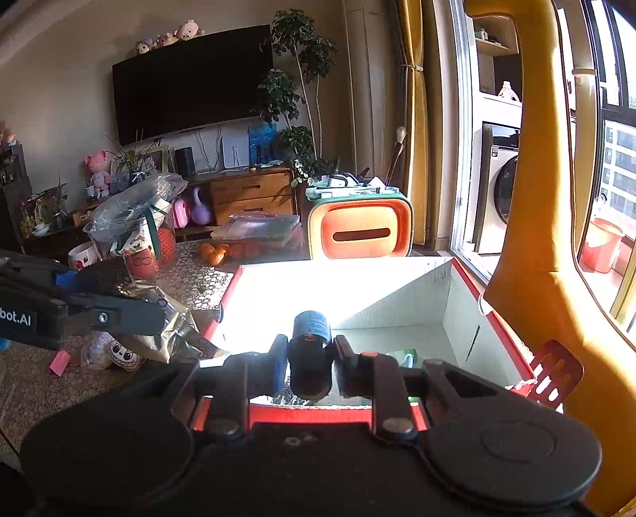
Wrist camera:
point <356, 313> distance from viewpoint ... 39 cm
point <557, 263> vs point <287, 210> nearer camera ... point <557, 263>
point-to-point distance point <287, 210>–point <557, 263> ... 158 cm
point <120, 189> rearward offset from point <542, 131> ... 152 cm
